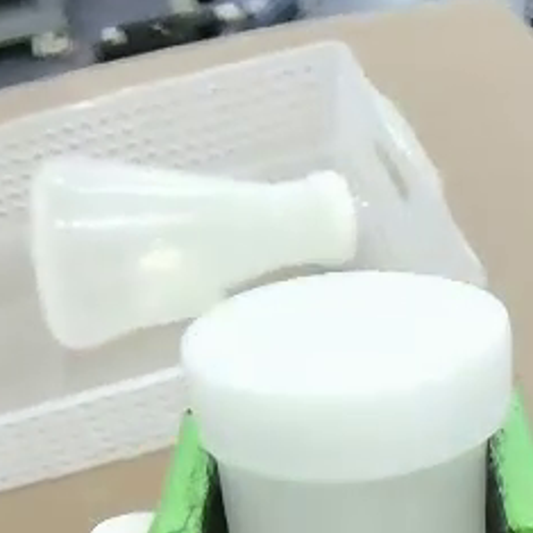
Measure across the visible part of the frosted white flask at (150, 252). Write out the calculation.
True size ≈ 16.9 cm
Endpoints: (32, 252), (354, 252)
Size in the image = 354 - 32 = 322 px
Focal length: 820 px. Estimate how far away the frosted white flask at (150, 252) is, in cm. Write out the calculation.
Depth = focal length · true size / size in the image = 820 · 16.9 / 322 = 43.0 cm
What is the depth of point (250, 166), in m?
0.533
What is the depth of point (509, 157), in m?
0.533
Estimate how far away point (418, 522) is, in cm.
11.6
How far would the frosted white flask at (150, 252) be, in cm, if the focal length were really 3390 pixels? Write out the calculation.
Depth = focal length · true size / size in the image = 3390 · 16.9 / 322 = 177.9 cm
